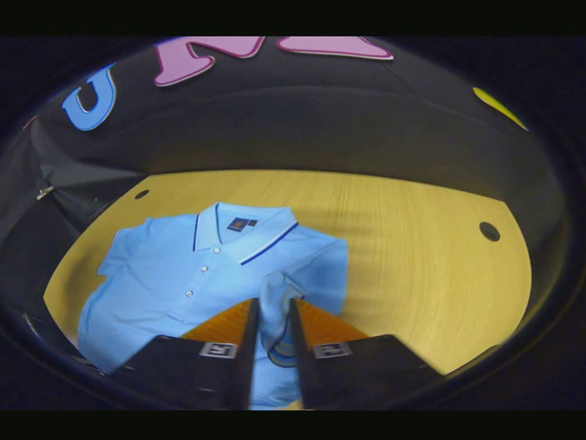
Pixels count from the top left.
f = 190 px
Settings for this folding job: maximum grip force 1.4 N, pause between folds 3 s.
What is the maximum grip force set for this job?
1.4 N
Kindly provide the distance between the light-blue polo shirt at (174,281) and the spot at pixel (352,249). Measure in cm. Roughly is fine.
26
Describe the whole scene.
A garment lies on a light wood-grain tabletop, and a gripper with orange parts is holding part of it. Behind the table is a dark backdrop with large pink and blue letters on it. The view is wide and curved, with dark edges around it.
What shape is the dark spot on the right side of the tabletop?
It is a rounded oval.
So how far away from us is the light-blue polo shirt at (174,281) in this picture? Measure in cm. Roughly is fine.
21
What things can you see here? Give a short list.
Polo shirt, wooden table, gripper, colourful letters, dark backdrop
